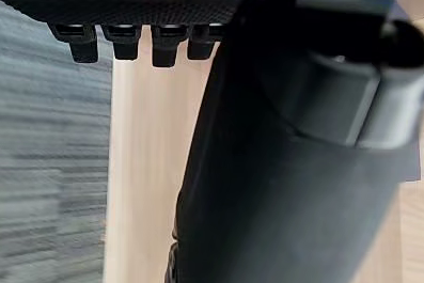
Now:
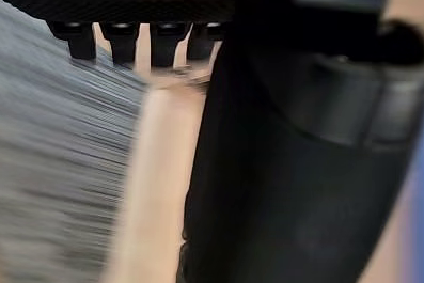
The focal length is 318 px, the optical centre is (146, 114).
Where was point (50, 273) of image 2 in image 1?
[70, 217]
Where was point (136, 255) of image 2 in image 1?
[142, 184]
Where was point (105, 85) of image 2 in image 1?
hidden
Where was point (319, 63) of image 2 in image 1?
on the gripper
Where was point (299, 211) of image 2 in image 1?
on the gripper
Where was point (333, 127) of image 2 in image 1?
on the gripper
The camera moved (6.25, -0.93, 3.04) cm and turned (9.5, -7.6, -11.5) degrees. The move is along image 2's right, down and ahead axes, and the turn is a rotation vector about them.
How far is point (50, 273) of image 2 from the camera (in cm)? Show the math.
Match in image 1: (70, 217)
Lens distortion: small
Without the rotation = (70, 217) rotated by (-9.5, 7.6, 11.5) degrees = (85, 261)
Parallax in x = 85 - 50 = 35 px
Pixels from centre = 85 - 146 = -61 px
Depth = (focal length * move right - pixels from centre * move ahead) / parallax = (318 * 6.25 - (-61) * 3.04) / 35 = (1987.5 - (-185.44)) / 35 = 2172.94 / 35 = 62.1 cm
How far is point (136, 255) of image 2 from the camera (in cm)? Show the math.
Match in image 1: (142, 184)
Lens distortion: small
Without the rotation = (142, 184) rotated by (-9.5, 7.6, 11.5) degrees = (165, 244)
Parallax in x = 165 - 136 = 29 px
Pixels from centre = 165 - 146 = 19 px
Depth = (focal length * move right - pixels from centre * move ahead) / parallax = (318 * 6.25 - 19 * 3.04) / 29 = (1987.5 - 57.76) / 29 = 1929.74 / 29 = 66.5 cm
